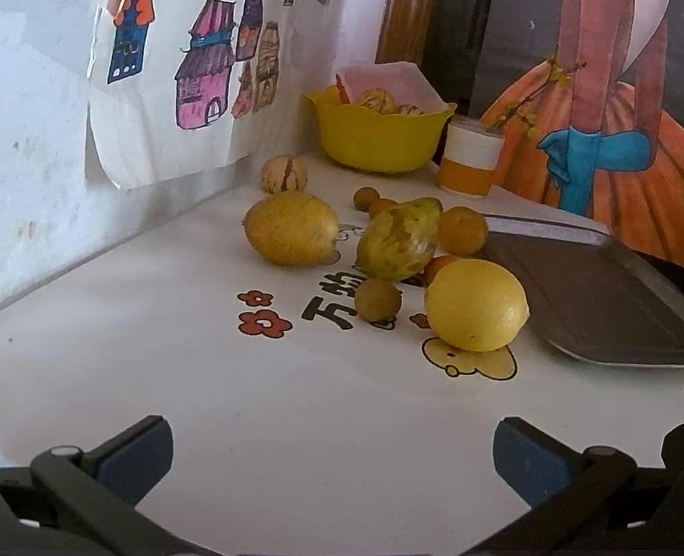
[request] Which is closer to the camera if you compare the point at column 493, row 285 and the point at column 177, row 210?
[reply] point at column 493, row 285
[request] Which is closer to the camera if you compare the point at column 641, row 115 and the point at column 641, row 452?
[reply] point at column 641, row 452
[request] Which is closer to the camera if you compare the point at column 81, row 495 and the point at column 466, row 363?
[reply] point at column 81, row 495
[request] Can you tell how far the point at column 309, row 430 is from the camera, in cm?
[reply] 21.1
